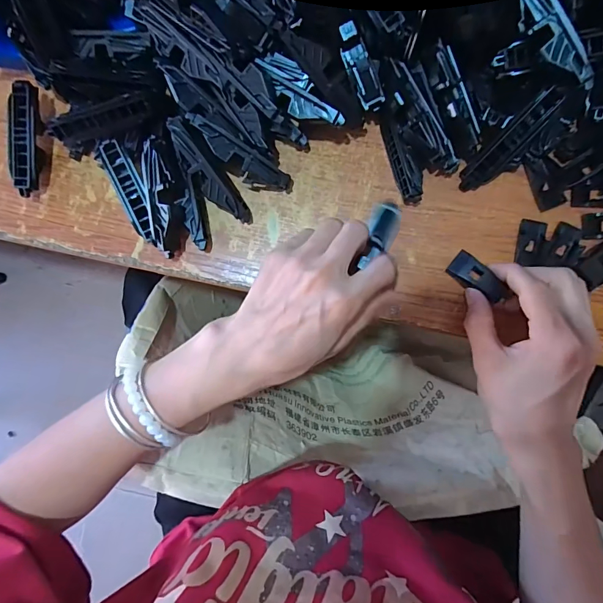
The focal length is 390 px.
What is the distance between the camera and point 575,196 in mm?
287

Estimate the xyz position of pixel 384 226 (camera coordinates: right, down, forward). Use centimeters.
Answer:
(6.0, -5.4, 28.0)

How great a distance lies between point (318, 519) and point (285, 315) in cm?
15.6

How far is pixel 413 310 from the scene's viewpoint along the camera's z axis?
0.291m

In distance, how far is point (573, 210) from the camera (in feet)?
0.944

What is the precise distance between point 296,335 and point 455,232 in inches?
5.95

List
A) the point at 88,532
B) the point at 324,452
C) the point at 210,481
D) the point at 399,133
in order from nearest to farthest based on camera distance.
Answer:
the point at 399,133 → the point at 210,481 → the point at 324,452 → the point at 88,532

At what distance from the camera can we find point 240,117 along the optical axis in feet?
0.916

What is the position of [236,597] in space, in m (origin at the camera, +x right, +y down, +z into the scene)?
(-0.037, 0.166, 0.218)

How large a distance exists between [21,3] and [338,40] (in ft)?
0.676

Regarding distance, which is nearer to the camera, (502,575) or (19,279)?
(502,575)

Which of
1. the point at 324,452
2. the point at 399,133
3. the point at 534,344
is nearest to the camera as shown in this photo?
the point at 534,344

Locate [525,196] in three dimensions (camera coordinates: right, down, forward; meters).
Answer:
(0.167, -0.078, 0.289)

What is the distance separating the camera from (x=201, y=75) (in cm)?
26.2

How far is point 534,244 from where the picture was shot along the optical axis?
28.6cm

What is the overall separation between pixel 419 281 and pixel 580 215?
127mm

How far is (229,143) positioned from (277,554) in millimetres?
274

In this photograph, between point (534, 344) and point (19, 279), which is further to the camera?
point (19, 279)

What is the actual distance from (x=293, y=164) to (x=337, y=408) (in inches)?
11.46

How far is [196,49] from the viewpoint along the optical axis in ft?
0.836

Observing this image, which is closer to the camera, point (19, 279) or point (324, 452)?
point (324, 452)

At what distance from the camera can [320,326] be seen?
22.9cm

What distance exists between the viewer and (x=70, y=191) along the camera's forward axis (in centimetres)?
30.3
